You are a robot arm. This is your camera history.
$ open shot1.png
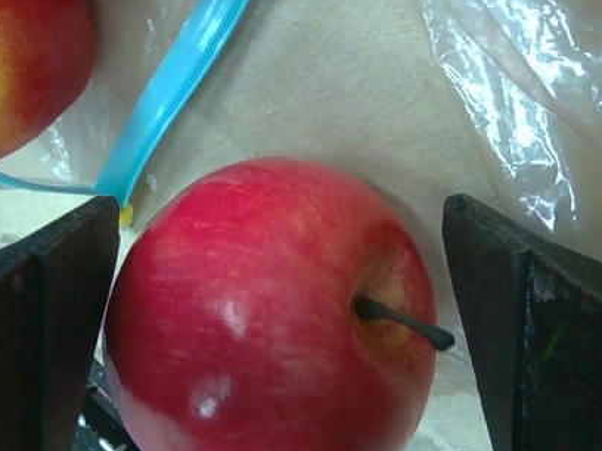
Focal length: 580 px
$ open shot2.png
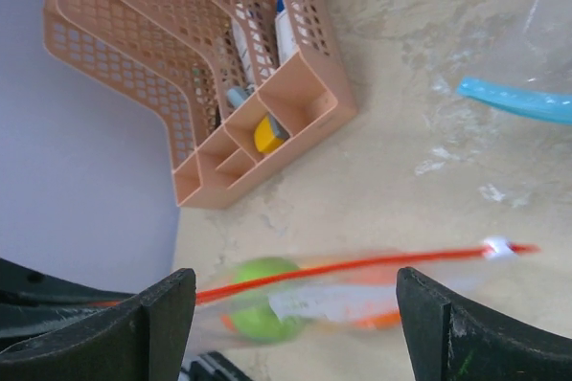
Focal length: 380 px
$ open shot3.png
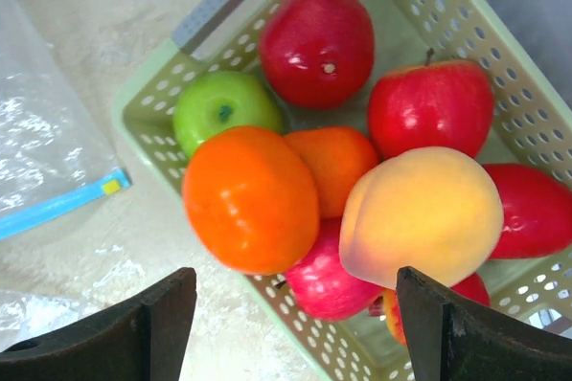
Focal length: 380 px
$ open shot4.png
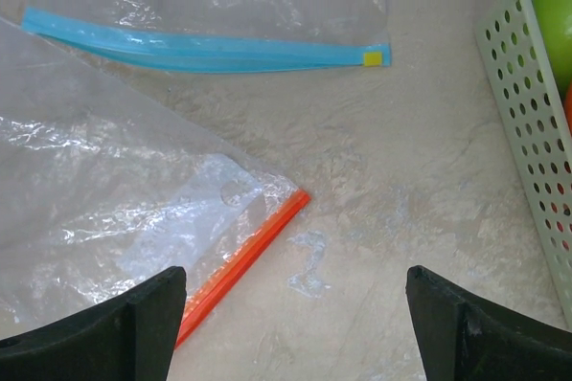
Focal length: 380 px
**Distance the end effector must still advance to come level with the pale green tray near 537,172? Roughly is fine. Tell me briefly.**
126 millimeters from the fingertips.

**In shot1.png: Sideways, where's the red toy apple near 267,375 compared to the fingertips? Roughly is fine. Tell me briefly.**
That's 2 millimeters to the left.

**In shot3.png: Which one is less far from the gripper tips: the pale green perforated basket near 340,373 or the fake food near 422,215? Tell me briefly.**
The fake food is nearer.

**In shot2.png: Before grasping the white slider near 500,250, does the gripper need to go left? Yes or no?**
no

